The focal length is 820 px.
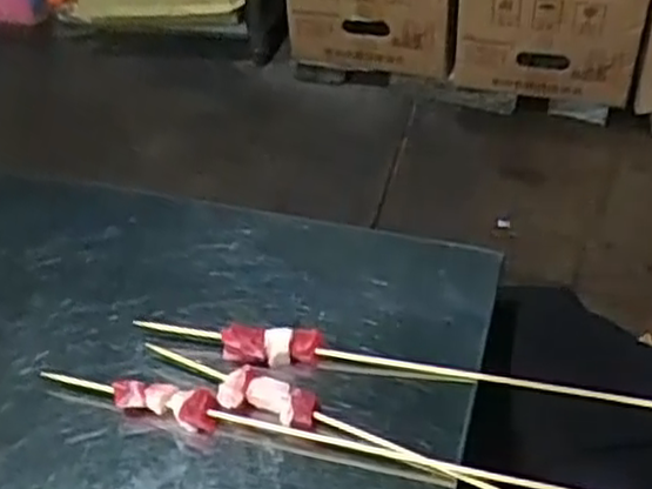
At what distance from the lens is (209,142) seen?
4.546 ft

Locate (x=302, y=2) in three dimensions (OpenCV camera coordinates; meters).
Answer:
(-0.041, -0.419, 1.417)

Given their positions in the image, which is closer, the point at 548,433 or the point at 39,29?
the point at 548,433

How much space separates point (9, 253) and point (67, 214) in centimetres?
4.5

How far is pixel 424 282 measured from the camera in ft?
1.583

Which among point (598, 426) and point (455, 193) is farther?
point (455, 193)

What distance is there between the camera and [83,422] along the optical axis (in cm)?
42.5

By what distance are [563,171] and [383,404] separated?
3.939 ft

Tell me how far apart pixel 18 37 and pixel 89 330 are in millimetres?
1348

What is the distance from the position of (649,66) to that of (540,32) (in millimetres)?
188

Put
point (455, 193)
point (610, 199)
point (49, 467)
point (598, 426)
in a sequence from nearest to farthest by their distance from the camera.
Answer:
1. point (49, 467)
2. point (598, 426)
3. point (610, 199)
4. point (455, 193)

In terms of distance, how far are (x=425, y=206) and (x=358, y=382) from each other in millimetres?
1176

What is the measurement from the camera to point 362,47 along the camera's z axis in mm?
1501

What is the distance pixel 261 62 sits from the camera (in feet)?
5.229

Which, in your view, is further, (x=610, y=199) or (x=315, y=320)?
(x=610, y=199)

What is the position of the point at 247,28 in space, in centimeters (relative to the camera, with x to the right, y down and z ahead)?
(-14.9, -40.8, 154.1)

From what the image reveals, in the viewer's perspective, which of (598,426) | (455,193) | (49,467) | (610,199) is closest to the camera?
(49,467)

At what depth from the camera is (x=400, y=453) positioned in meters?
0.397

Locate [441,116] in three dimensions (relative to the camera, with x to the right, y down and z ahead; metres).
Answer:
(0.208, -0.231, 1.492)

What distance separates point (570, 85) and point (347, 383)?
1167 millimetres

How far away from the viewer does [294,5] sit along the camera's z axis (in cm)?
142.6

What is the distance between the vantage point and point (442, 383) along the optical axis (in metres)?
0.434

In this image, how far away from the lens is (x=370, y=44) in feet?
4.884
